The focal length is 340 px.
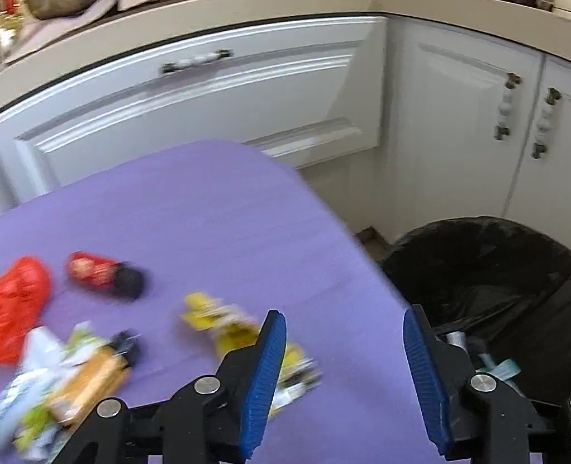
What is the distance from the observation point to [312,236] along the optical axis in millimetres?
246

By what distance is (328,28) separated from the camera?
56.2 centimetres

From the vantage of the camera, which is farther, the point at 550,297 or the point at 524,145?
the point at 524,145

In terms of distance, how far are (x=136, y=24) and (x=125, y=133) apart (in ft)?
0.613

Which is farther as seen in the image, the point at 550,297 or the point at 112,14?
the point at 112,14

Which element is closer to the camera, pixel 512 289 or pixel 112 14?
pixel 512 289

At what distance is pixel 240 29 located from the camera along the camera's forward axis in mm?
515

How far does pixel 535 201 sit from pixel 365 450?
1.728 feet

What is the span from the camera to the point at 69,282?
240 millimetres

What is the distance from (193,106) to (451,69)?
0.469 meters

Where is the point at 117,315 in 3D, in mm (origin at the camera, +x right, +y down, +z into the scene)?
(-117, 56, 211)

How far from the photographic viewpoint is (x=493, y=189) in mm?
544

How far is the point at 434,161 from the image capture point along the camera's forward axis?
2.188 ft

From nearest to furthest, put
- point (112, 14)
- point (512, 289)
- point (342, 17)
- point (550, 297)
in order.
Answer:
point (550, 297) → point (512, 289) → point (112, 14) → point (342, 17)

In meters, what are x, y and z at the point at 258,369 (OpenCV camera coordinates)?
(-0.008, 0.037, 0.088)

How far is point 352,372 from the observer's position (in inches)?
6.40

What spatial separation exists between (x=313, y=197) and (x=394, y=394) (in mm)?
182

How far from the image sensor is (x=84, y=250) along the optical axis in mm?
267

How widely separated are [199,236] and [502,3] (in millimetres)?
513

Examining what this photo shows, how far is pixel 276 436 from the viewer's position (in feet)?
0.467

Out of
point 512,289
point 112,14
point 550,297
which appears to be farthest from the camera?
point 112,14

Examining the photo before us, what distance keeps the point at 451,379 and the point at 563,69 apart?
50.4cm

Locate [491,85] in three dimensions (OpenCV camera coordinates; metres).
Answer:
(0.334, -0.250, 0.459)
